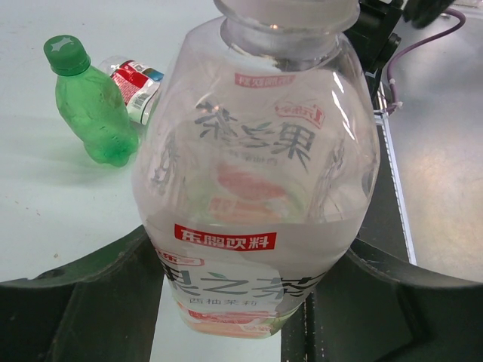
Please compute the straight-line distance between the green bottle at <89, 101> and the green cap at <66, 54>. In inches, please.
Best guess: 1.7 inches.
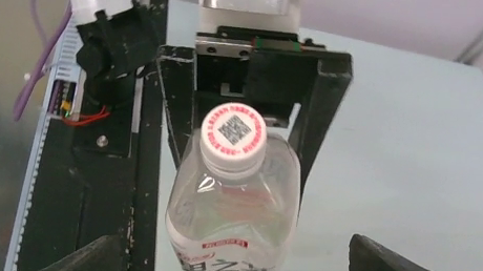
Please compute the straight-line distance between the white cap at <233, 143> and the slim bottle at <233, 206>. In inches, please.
Best guess: 1.6 inches.
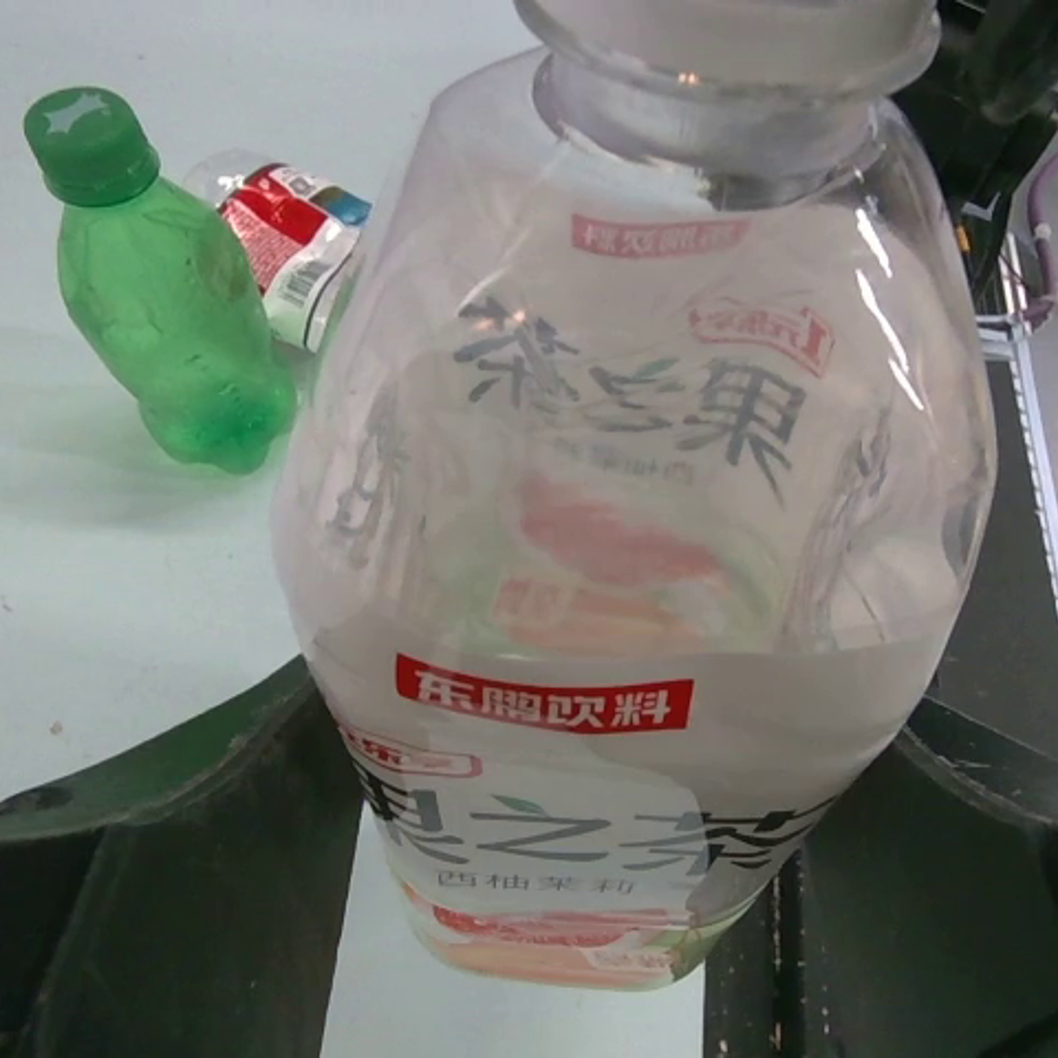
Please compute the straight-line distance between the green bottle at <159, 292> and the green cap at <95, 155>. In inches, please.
Best guess: 1.8 inches.
